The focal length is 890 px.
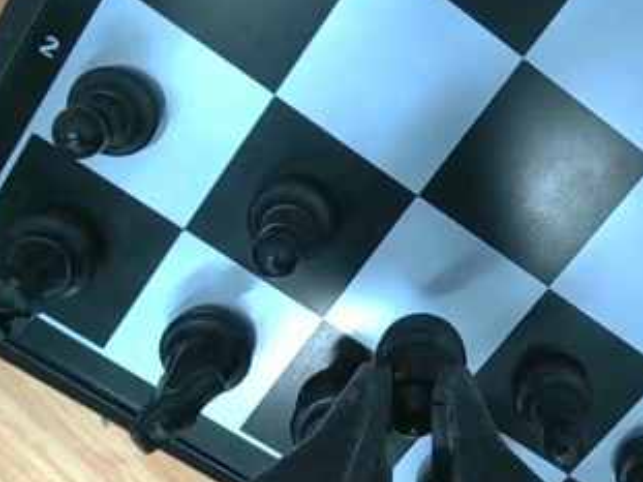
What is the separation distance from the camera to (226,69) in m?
0.16

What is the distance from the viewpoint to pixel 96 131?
0.15m

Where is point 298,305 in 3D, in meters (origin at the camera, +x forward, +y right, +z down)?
(0.176, -0.004, 0.013)

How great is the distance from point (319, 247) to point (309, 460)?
0.231 feet

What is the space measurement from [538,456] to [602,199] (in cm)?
5.8

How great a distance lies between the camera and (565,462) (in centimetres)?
17.9

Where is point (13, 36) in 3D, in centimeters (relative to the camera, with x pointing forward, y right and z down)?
(16.4, -5.2, -3.5)

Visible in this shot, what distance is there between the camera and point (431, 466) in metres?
0.10

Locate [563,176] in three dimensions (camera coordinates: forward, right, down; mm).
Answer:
(161, 45, -12)

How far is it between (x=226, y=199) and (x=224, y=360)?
31 millimetres

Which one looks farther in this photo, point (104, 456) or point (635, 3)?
point (104, 456)

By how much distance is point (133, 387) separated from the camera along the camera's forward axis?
18.7cm

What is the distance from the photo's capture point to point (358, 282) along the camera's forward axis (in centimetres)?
17.3

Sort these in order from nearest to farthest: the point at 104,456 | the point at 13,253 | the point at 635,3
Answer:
the point at 635,3 → the point at 13,253 → the point at 104,456

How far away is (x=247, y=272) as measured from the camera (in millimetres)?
175

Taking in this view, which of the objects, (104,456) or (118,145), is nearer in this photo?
(118,145)

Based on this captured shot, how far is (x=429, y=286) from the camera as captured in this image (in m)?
0.17

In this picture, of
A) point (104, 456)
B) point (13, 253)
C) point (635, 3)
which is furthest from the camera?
point (104, 456)

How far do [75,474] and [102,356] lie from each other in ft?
0.15

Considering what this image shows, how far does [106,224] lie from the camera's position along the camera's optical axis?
17.5 cm

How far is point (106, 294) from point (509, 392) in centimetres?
8.2
